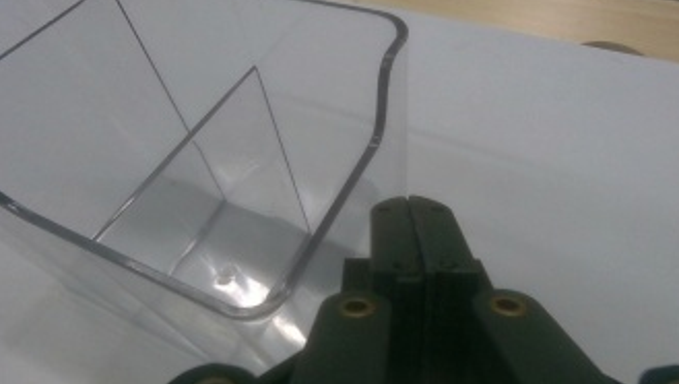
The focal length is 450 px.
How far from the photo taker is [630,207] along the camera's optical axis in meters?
0.172

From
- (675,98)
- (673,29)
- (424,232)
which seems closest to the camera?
(424,232)

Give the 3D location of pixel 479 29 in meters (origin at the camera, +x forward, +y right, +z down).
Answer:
(0.256, 0.081, -0.093)

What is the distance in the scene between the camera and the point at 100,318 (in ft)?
0.561

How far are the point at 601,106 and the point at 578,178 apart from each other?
4.9 cm

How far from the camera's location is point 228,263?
18.0cm

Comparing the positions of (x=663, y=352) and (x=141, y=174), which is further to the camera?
(x=141, y=174)

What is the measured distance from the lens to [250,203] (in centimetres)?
19.7

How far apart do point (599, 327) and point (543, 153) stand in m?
0.080

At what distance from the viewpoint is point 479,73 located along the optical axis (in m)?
0.232

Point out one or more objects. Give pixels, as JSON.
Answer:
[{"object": "clear plastic organizer", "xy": [186, 162]}]

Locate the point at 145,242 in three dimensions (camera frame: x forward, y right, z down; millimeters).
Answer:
(190, -80, 21)

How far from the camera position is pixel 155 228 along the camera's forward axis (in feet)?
0.637

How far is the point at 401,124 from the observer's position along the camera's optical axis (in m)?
0.207

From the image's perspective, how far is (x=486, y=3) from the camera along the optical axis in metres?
0.310

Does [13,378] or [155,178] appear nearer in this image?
[13,378]

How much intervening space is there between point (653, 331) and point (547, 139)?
0.091 meters

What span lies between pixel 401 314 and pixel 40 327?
6.21 inches
